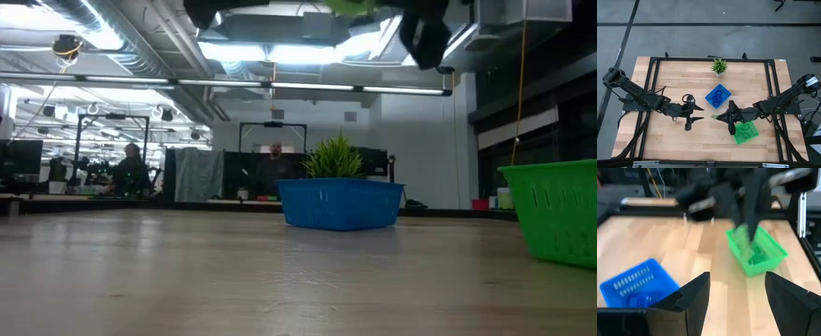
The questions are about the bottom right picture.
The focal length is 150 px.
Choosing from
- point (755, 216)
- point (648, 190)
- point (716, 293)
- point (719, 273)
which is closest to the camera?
point (755, 216)

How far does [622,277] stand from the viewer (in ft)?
1.16

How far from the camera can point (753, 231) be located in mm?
188

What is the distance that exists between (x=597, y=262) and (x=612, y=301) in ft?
0.71

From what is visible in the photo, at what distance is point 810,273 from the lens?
0.39 m

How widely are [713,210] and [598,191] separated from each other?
375.0 centimetres

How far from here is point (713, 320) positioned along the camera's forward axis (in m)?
0.32

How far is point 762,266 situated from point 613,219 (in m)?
0.64

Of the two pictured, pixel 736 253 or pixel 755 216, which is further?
pixel 736 253

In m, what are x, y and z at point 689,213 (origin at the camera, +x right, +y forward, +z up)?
(-0.031, 0.254, 0.063)

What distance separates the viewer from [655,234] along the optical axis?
0.57 m

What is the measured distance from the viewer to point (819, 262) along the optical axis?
414 mm

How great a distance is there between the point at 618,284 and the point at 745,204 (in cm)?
32.3

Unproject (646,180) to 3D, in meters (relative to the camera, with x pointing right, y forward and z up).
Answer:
(-0.841, 2.132, 0.963)

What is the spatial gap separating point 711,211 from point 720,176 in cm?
5.4

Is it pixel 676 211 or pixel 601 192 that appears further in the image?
pixel 601 192

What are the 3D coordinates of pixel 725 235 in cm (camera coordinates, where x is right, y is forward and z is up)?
(5.9, 54.3, 6.0)

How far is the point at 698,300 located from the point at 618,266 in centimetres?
46.4

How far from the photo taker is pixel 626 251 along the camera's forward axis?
0.50 meters

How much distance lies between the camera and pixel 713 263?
44.0cm

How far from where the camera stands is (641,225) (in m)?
0.62

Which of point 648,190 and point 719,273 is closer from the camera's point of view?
point 719,273

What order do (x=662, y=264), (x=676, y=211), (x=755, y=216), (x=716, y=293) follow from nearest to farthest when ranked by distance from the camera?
(x=755, y=216) → (x=716, y=293) → (x=662, y=264) → (x=676, y=211)
